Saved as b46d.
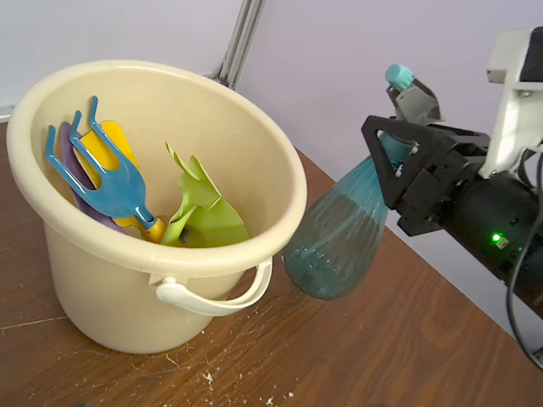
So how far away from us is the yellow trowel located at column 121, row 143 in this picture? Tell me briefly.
The depth is 0.32 m.
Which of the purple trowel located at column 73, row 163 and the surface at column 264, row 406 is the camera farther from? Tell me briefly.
It would be the surface at column 264, row 406.
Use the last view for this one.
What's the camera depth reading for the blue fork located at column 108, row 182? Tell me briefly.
Roughly 0.30 m from the viewpoint.
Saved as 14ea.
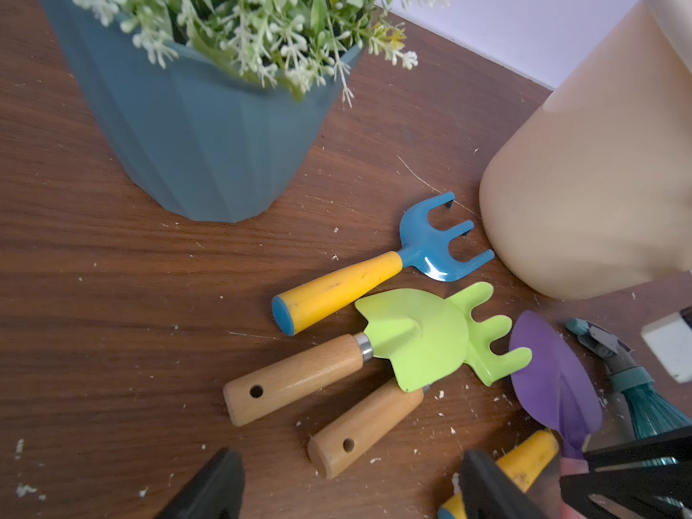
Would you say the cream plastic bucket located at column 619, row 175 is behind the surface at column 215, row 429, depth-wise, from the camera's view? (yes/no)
Yes.
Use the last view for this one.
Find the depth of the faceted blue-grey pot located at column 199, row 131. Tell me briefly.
Approximately 0.13 m.
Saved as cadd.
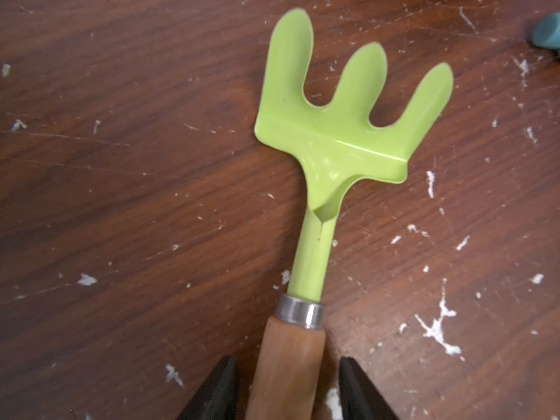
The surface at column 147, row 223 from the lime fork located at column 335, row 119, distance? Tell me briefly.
The distance is about 0.09 m.
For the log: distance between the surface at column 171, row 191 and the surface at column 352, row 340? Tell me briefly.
Estimated: 0.10 m.
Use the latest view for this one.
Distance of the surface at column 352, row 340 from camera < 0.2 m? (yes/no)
Yes.
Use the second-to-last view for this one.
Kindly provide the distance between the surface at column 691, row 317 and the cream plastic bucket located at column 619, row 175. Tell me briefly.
I get 0.10 m.
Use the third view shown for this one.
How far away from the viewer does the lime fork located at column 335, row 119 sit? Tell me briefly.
0.10 m from the camera.
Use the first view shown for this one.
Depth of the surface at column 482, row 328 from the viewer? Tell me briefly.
About 0.56 m from the camera.
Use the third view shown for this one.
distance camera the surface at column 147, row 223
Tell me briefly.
That's 0.10 m.
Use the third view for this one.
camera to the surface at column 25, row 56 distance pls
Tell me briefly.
0.11 m or so.
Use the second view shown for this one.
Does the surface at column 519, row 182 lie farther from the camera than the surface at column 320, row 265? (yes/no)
Yes.
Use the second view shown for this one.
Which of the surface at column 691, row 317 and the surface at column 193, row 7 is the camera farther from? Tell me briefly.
It's the surface at column 691, row 317.
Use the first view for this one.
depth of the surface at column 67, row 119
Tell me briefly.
Somewhere near 0.27 m.
